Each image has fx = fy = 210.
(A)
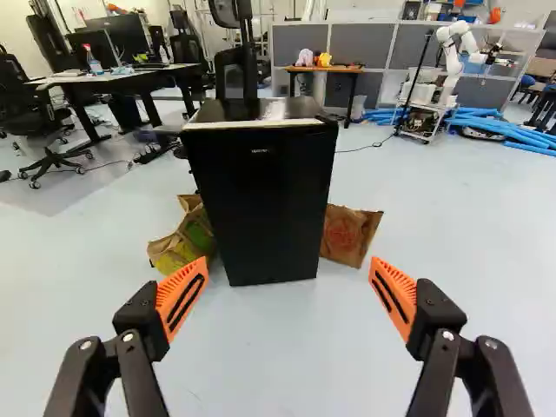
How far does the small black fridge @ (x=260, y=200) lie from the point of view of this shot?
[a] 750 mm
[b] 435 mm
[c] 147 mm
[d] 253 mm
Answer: [a] 750 mm
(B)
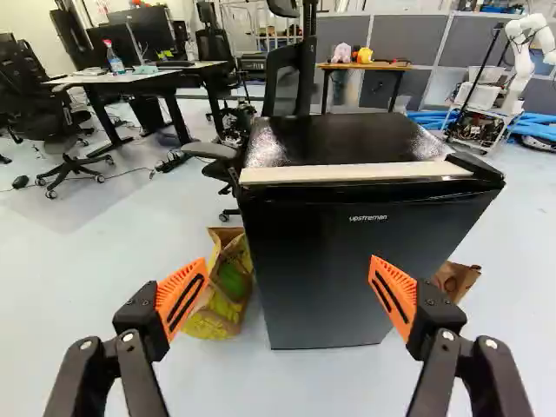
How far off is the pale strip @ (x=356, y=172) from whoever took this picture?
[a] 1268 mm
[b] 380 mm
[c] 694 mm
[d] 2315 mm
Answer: [b] 380 mm
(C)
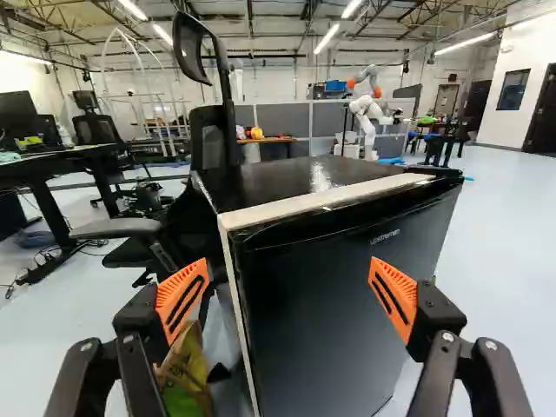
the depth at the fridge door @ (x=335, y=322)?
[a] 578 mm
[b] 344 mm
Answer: [b] 344 mm
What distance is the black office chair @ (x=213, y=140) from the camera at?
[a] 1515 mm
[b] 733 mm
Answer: [b] 733 mm
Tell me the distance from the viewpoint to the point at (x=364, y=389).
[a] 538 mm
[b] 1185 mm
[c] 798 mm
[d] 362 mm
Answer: [a] 538 mm
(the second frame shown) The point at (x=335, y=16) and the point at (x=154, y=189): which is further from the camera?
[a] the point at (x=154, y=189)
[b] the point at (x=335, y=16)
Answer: [b] the point at (x=335, y=16)
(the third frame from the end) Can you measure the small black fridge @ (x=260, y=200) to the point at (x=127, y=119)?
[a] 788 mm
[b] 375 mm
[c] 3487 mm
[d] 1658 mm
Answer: [c] 3487 mm
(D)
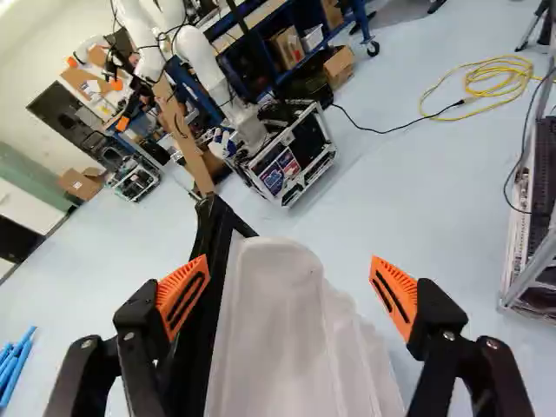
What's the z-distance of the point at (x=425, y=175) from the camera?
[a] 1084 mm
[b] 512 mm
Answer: [a] 1084 mm
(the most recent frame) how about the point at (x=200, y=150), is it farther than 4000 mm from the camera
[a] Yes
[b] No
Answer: [b] No
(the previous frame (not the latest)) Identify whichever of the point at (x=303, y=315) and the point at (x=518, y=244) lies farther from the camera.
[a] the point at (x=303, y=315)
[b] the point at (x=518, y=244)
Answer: [b] the point at (x=518, y=244)
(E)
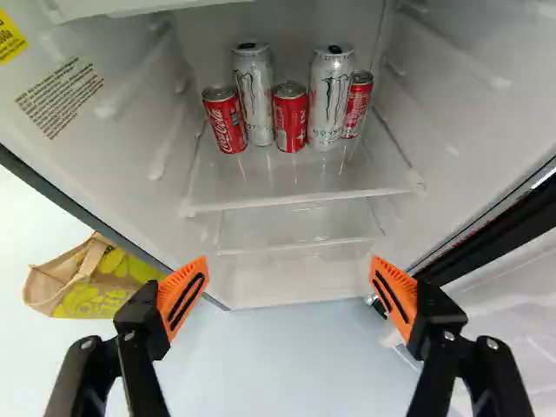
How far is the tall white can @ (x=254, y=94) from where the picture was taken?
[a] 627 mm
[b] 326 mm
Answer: [b] 326 mm
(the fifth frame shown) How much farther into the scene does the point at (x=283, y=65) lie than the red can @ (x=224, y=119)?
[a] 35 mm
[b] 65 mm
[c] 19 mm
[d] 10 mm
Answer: [b] 65 mm
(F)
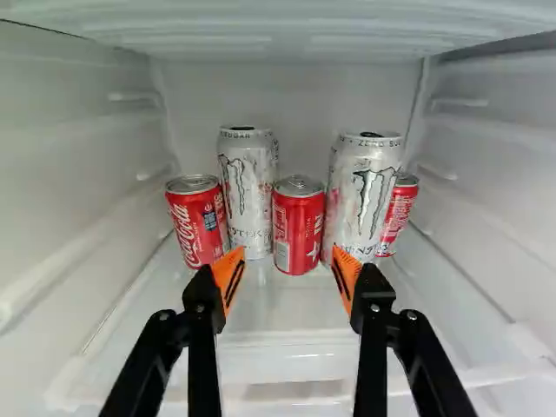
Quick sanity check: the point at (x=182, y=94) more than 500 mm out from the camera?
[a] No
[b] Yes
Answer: [a] No
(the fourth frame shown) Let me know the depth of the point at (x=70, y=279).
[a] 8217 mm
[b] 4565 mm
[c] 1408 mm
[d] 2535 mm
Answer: [d] 2535 mm
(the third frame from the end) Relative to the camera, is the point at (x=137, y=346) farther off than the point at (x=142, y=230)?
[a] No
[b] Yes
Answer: [a] No
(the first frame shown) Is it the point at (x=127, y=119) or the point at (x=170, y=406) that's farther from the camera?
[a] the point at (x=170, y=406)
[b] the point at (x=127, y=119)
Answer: [b] the point at (x=127, y=119)
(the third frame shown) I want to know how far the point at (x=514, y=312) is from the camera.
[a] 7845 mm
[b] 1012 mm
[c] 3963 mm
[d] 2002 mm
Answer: [b] 1012 mm
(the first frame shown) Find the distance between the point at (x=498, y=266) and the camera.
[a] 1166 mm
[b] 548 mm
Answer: [a] 1166 mm
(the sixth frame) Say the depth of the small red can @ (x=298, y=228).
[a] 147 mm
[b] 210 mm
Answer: [b] 210 mm
